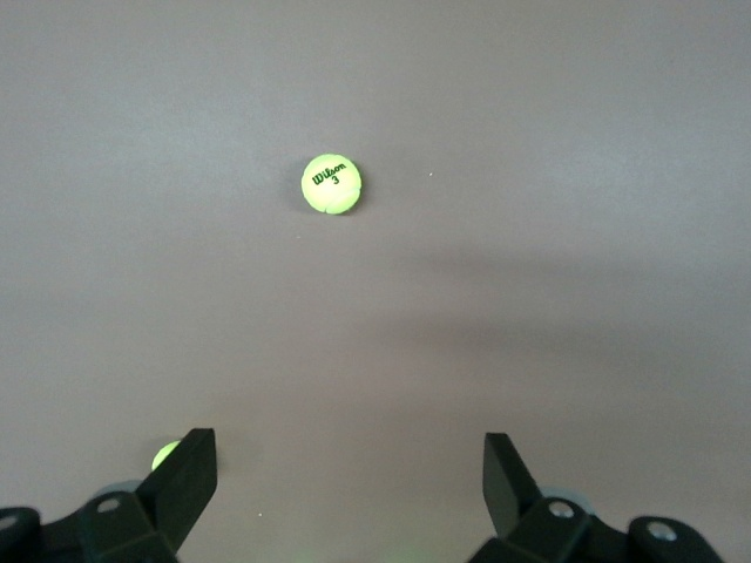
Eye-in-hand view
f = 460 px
Using the gripper's own axes, the move from the fingertips to the tennis ball at (332, 182) is 4.2 cm left, 14.7 cm up and 35.5 cm forward.
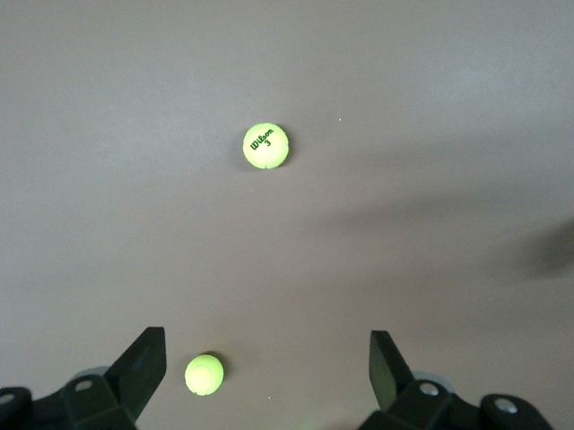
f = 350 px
Using the gripper's own axes, the move from the fingertips to the tennis ball at (265, 142) is 2.5 cm left, 14.2 cm up and 35.1 cm forward.
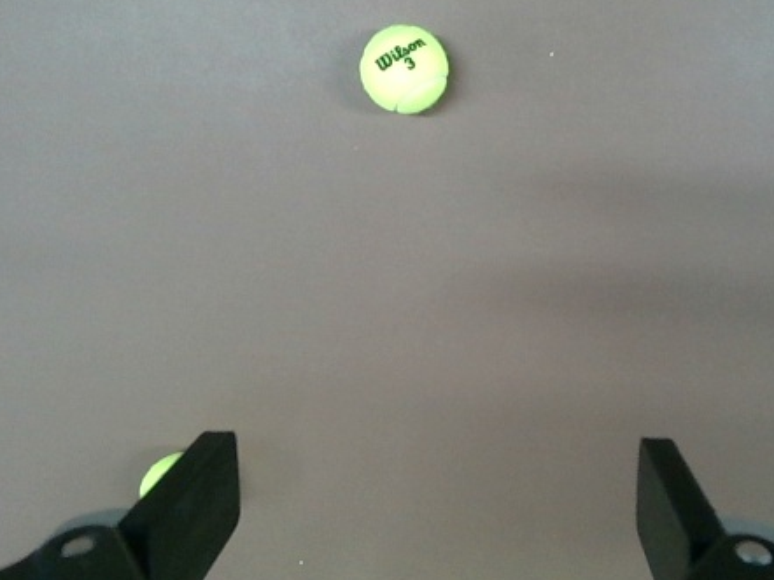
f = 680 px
Using the gripper's own axes, the move from the fingertips to the tennis ball at (403, 63) is 4.9 cm left, 14.8 cm up and 35.9 cm forward.
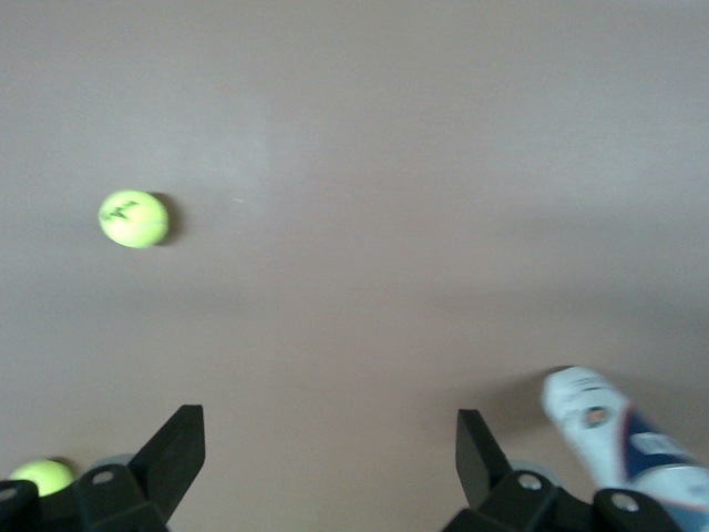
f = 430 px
Using the gripper's own axes, the move from the fingertips to the tennis ball at (131, 215) is 25.0 cm left, 9.7 cm up and 33.4 cm forward.
